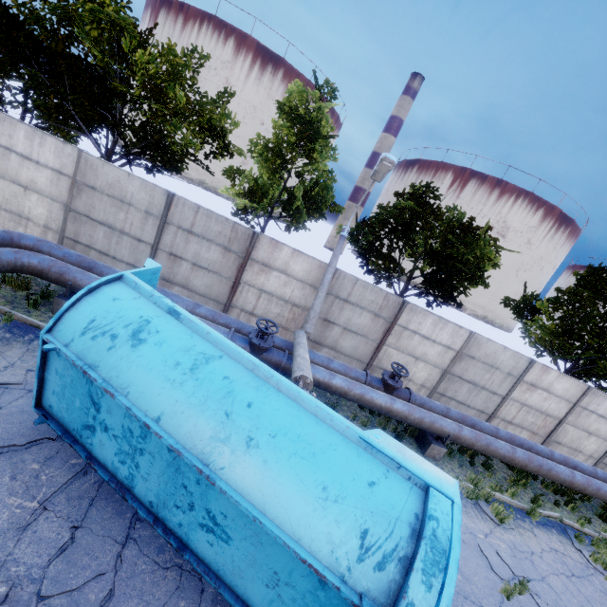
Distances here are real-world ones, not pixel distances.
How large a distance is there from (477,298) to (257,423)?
84.7 meters

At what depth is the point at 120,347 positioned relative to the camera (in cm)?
403

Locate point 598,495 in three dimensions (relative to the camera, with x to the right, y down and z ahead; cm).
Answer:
(969, 630, 995)

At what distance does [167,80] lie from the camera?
10.2m

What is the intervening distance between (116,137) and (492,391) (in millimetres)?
18497

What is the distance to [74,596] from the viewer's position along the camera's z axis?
3.45m

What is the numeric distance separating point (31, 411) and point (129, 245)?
20.7ft

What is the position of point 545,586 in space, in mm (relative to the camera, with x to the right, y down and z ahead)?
(5374, 6278, 6730)

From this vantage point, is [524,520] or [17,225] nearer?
[524,520]

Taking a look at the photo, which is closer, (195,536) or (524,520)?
(195,536)

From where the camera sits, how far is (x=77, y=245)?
33.2 feet

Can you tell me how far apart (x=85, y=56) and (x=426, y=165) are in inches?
3320

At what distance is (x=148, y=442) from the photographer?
3729 mm

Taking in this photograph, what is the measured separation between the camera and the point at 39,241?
8180mm

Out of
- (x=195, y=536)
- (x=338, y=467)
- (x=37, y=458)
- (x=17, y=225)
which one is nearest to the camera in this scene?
(x=338, y=467)

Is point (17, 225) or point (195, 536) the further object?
point (17, 225)

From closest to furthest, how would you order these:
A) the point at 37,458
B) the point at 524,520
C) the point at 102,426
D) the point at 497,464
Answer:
the point at 102,426
the point at 37,458
the point at 524,520
the point at 497,464

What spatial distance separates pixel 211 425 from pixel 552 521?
37.8 ft

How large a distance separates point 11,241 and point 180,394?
305 inches

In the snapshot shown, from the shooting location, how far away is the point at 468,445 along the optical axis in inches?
364

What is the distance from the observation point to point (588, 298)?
1354 cm

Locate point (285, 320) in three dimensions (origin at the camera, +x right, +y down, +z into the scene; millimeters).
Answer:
(-677, 608, 11109)

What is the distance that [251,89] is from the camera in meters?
63.2
